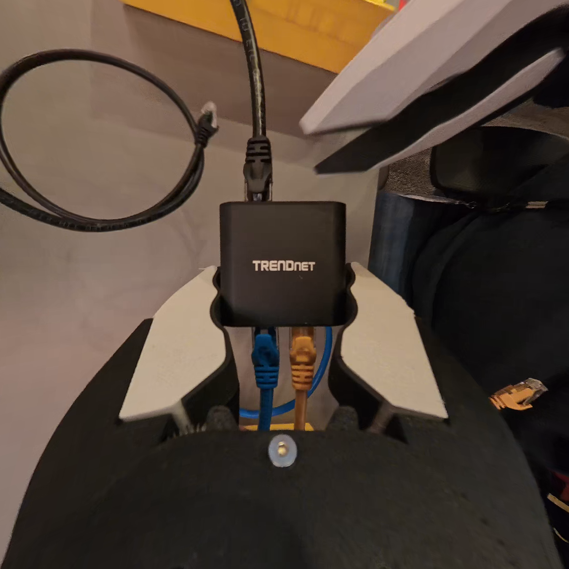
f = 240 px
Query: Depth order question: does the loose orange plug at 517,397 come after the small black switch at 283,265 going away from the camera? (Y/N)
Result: Y
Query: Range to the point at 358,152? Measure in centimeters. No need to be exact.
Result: 10 cm
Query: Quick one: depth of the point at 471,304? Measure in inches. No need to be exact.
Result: 11 in
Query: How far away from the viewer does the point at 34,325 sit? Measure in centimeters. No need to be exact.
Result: 27 cm
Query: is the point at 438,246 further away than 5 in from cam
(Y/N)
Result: Y
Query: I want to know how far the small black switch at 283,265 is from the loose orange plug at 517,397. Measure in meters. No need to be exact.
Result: 0.32 m
